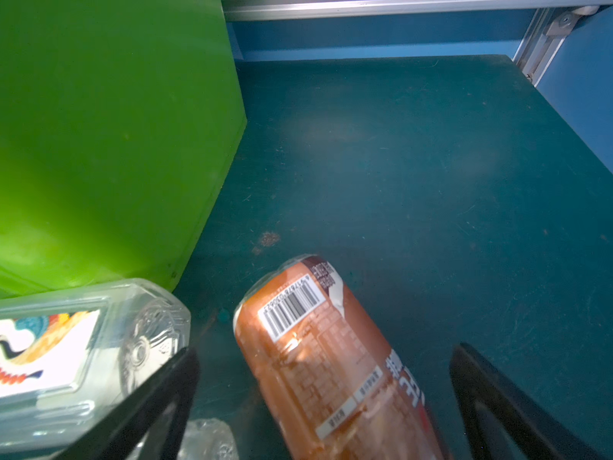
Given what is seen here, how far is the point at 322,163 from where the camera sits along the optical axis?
0.809 feet

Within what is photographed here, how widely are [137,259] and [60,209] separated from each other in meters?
0.047

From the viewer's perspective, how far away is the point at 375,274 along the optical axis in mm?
183

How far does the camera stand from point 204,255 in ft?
0.659

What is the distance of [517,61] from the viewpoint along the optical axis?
34.4 centimetres

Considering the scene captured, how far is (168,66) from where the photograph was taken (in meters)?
0.146

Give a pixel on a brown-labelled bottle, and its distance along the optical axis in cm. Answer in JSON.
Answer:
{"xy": [318, 358], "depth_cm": 10.2}

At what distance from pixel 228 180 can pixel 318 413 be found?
195mm

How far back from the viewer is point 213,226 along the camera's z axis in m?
0.214

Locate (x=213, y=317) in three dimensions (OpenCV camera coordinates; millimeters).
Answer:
(-60, 53, 176)

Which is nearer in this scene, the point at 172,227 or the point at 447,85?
the point at 172,227

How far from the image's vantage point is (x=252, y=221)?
8.48 inches

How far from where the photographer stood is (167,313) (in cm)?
14.2

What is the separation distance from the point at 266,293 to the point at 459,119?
0.916ft

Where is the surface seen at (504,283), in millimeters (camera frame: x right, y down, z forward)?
(134, 33, 172)

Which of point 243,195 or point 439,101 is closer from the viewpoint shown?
point 243,195

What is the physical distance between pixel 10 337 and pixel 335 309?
0.134 metres

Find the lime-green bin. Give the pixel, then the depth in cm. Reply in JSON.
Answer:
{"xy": [79, 140], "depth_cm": 10.5}

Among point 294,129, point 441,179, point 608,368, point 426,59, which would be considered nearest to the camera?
point 608,368
